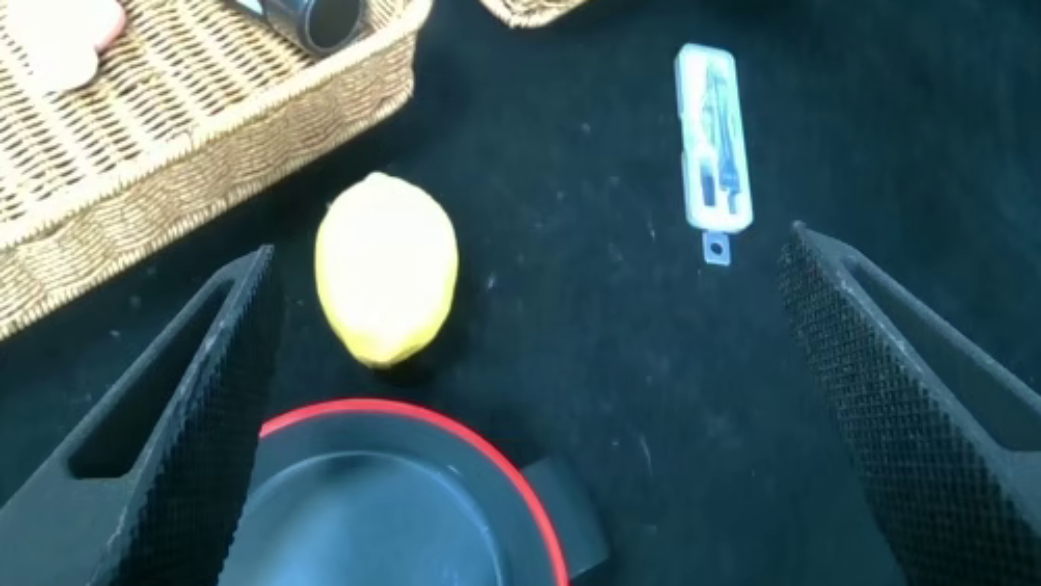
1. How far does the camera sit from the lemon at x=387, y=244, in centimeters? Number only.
28.7
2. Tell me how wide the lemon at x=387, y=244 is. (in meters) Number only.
0.066
